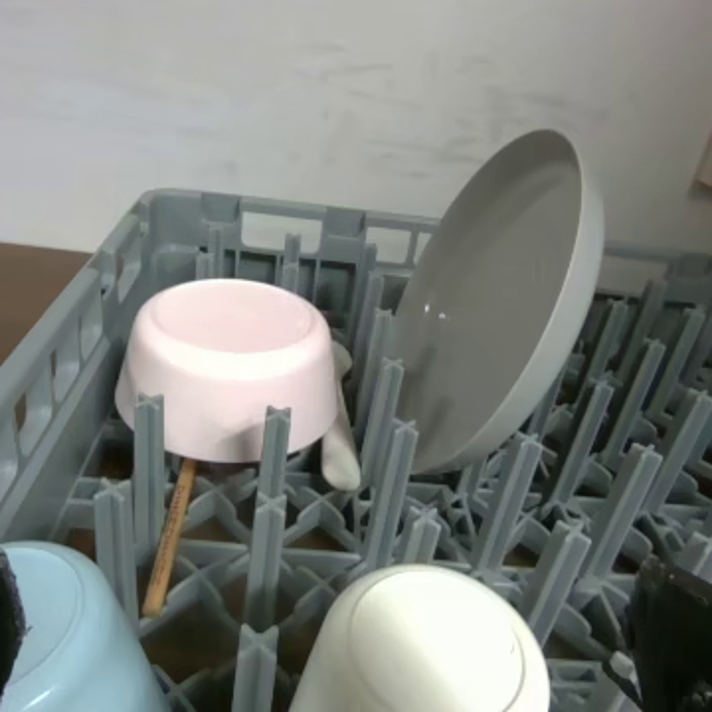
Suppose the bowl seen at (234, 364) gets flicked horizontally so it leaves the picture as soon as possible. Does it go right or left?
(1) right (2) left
(2)
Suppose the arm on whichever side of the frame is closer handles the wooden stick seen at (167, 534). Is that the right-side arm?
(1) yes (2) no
(2)
